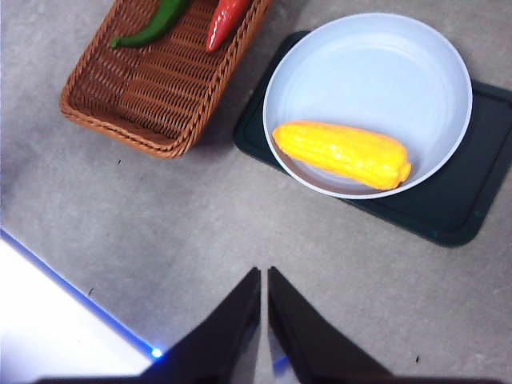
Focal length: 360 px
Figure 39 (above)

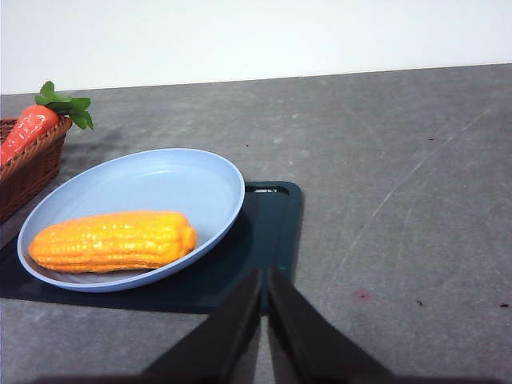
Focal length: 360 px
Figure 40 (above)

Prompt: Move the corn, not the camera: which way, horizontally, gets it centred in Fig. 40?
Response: right

